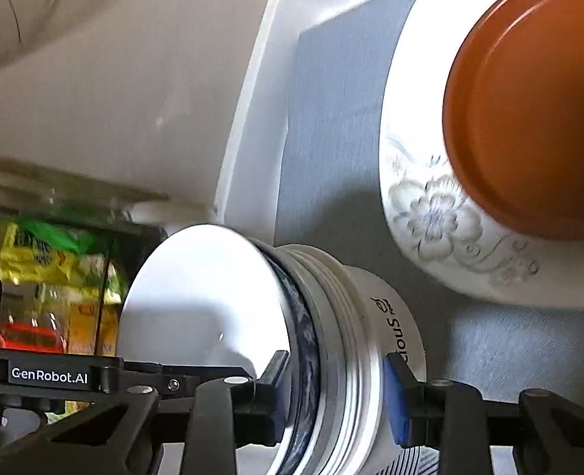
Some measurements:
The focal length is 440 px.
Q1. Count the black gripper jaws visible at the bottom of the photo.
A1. There are two black gripper jaws at the bottom of the photo.

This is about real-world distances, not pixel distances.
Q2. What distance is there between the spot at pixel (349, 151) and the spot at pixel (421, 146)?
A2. 8.1 cm or so.

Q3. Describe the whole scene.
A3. A black gripper is positioned at a row of dishes standing on edge, mostly white or cream with a dark one among them. To the right, a round reddish-brown surface sits inside a wide white rim on a grey surface. Pale panels and some colourful, shiny items can be seen on the left.

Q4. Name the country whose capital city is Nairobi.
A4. Nairobi is the capital city of Kenya.

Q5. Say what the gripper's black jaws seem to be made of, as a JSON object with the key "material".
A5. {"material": "plastic"}

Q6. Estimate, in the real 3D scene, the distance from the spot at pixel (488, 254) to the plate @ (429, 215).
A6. approx 4.1 cm

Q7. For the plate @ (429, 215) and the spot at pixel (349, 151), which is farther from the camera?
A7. I think the spot at pixel (349, 151).

